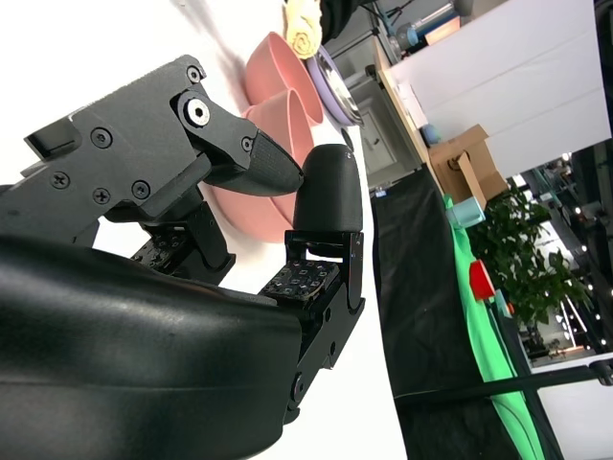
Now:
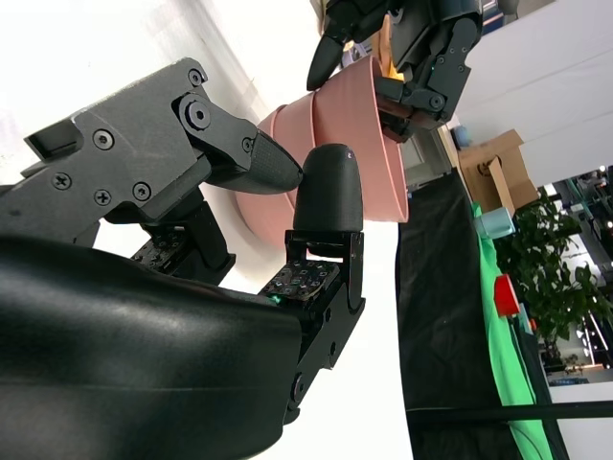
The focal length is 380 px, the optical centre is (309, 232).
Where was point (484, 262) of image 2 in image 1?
[458, 250]
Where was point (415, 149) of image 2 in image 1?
[386, 149]
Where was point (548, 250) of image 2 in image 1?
[522, 239]
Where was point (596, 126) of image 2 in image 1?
[554, 117]
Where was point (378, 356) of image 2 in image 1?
[362, 339]
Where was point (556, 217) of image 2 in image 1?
[527, 206]
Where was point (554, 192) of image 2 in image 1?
[522, 182]
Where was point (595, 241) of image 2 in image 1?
[565, 228]
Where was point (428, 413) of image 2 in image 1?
[415, 397]
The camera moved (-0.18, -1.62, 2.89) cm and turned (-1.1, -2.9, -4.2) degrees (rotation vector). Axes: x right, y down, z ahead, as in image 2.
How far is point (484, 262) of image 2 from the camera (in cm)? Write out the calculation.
Same point in image 1: (458, 250)
Lens distortion: small
Without the rotation = (458, 250) rotated by (1.1, 2.9, 4.2) degrees = (479, 255)
Disparity in y = 255 - 262 = -7 px, too small to triangulate
Depth: about 93.8 cm
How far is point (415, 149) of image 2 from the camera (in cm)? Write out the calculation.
Same point in image 1: (386, 149)
Lens distortion: small
Without the rotation = (386, 149) rotated by (1.1, 2.9, 4.2) degrees = (413, 147)
Disparity in x = 413 - 415 = -2 px, too small to triangulate
Depth: about 190.9 cm
